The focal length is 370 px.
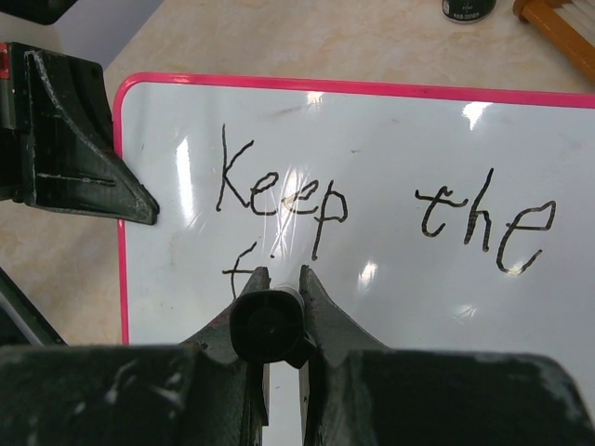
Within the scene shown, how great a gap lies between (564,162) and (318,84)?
0.121 metres

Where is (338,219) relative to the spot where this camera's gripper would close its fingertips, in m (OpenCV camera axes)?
(0.027, -0.024, 0.052)

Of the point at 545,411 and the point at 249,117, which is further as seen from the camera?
the point at 249,117

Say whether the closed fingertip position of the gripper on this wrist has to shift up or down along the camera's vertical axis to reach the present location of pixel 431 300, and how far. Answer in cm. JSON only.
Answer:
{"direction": "down", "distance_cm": 1.9}

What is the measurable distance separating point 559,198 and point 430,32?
339 mm

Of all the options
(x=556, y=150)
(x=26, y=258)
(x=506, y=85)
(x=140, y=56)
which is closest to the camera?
(x=556, y=150)

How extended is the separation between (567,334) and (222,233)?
0.626ft

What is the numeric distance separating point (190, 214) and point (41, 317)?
1.127 ft

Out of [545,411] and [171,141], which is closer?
[545,411]

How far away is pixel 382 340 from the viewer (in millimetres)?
205

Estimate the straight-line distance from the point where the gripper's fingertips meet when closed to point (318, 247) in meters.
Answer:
0.062

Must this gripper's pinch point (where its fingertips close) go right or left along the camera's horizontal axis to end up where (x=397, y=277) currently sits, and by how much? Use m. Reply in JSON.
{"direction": "right", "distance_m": 0.057}

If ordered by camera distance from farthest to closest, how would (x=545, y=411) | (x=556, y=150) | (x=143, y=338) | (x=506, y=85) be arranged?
(x=506, y=85) → (x=143, y=338) → (x=556, y=150) → (x=545, y=411)

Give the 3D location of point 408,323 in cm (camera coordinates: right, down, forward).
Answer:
(6.1, 5.3, 19.8)

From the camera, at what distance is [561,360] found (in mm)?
174

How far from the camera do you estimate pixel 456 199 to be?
177 mm

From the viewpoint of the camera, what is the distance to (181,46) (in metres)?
0.569

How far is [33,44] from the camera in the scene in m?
0.230

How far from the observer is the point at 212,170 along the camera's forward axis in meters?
0.222

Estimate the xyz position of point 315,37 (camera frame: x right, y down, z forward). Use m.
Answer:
(0.024, -0.250, 0.480)

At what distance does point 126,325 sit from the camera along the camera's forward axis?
0.274 m

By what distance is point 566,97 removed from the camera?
0.155m

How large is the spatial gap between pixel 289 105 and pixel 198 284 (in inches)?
5.14

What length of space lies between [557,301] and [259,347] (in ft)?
0.531

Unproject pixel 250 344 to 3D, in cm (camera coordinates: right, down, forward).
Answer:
(-1.0, 2.5, 7.6)

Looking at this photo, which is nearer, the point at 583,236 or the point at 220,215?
the point at 583,236

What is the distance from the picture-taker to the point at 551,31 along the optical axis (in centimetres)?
34.5
